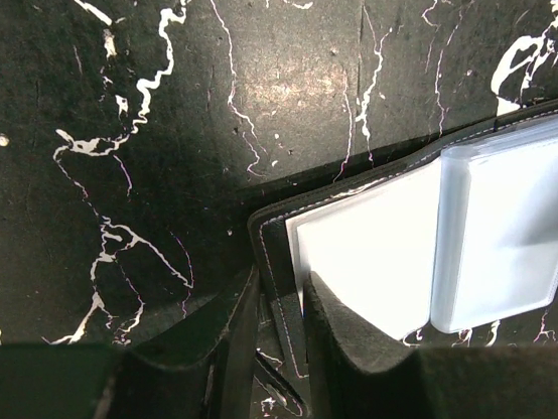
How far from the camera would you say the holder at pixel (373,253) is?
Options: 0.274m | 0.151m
0.151m
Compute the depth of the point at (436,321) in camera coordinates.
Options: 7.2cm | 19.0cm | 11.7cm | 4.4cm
19.0cm
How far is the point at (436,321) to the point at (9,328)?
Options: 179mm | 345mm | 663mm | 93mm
179mm
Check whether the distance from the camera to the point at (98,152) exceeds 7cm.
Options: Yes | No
Yes
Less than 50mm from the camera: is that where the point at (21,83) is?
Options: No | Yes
No
